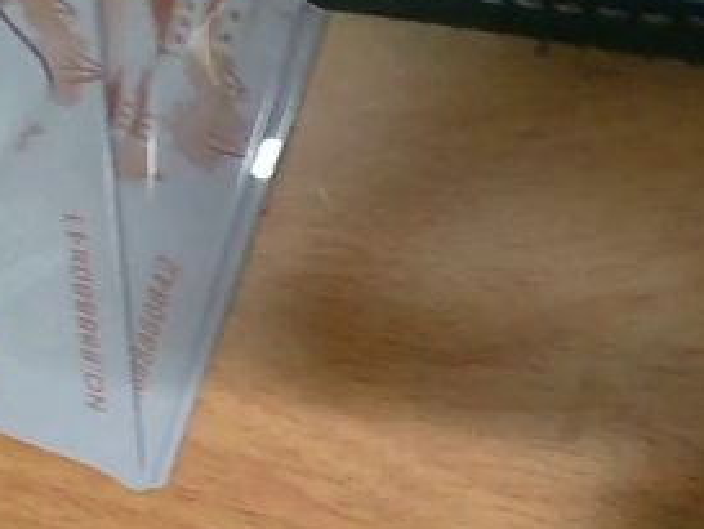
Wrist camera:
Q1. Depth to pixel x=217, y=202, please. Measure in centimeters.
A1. 10.1 centimeters

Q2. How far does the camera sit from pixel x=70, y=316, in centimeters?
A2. 11.7 centimeters

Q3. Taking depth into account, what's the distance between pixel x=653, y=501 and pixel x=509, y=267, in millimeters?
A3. 27 millimeters

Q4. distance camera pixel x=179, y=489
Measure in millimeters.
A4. 125 millimeters

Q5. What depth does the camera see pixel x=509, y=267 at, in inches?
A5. 3.6 inches

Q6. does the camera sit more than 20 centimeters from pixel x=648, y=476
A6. No

